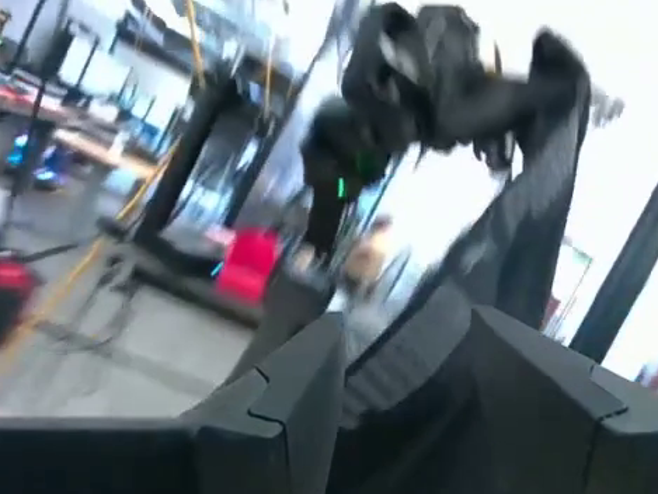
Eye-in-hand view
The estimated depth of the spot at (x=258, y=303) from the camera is 94.3 centimeters.
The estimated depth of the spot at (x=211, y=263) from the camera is 94.8 centimeters.
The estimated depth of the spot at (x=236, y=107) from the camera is 95.5 centimeters.
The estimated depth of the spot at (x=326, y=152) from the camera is 37.9 centimeters.
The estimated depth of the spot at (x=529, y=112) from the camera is 27.7 centimeters.
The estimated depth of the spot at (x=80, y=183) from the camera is 361.4 centimeters.
